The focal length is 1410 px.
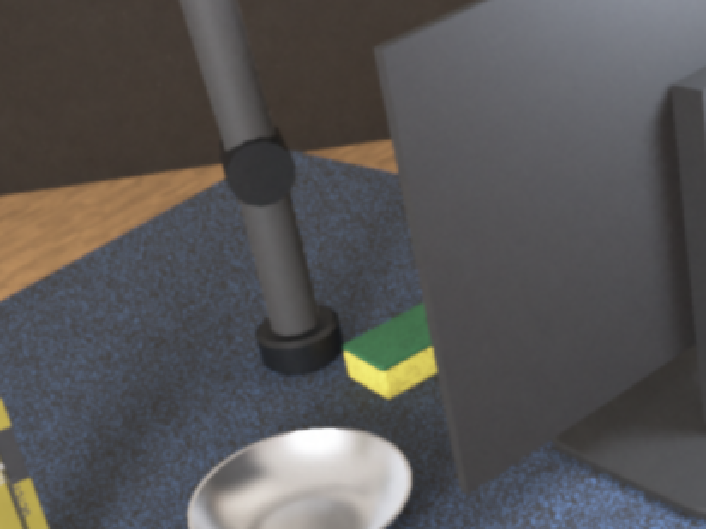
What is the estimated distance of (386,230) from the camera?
58.28 inches

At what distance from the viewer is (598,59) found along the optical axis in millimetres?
893

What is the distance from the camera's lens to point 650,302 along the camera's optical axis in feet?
3.24

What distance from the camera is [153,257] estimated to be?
153.3 cm

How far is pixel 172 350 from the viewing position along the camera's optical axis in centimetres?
133.8

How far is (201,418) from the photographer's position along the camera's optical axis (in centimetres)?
121.8

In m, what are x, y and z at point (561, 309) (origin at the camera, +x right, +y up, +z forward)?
(0.136, -0.029, 0.932)

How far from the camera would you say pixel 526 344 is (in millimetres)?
920

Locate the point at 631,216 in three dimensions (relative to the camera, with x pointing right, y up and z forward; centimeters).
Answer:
(18.5, 3.2, 95.1)

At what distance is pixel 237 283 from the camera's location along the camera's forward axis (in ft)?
4.72

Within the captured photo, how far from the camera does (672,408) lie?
108.5 cm
